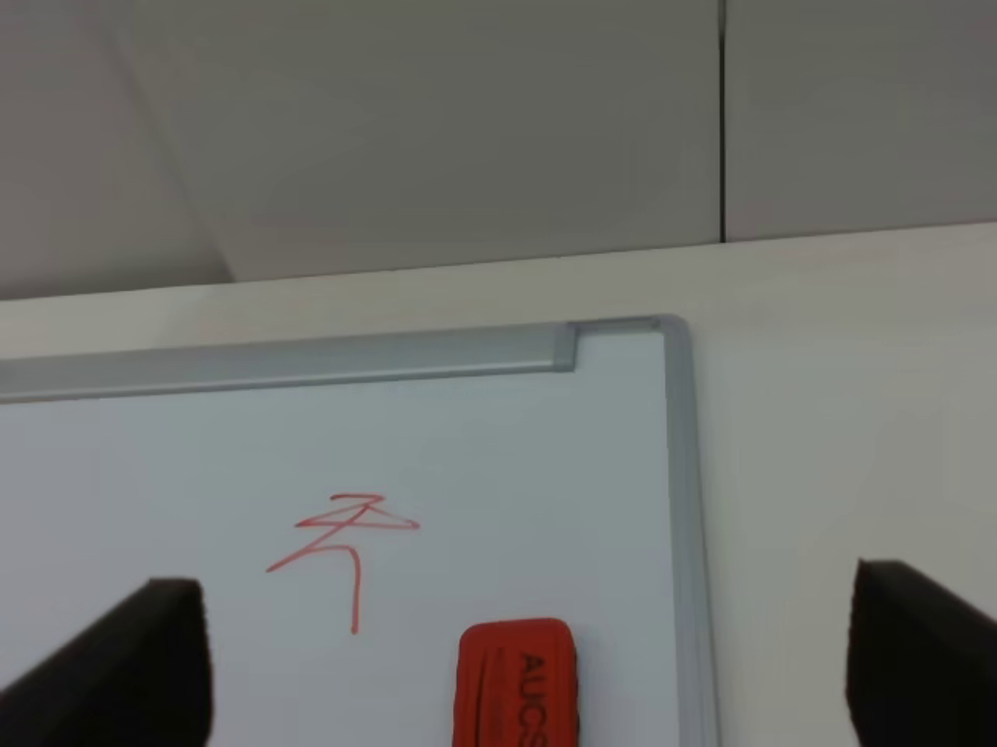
For the fingers to point right at the eraser, the wrist-cam view says move down.
Only counting the approach direction, the eraser is forward of the fingertip plane by 25.7 centimeters.
